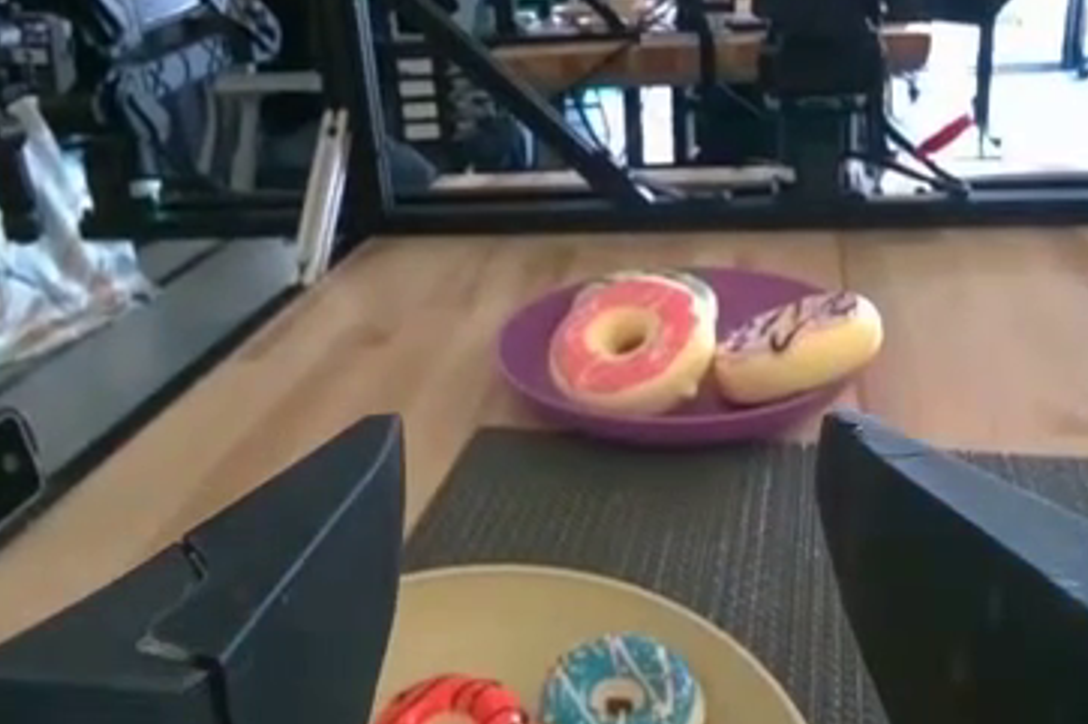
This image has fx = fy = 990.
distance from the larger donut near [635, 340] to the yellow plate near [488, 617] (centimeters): 19.7
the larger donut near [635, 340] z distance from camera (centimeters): 49.6
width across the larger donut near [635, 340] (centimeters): 8.1
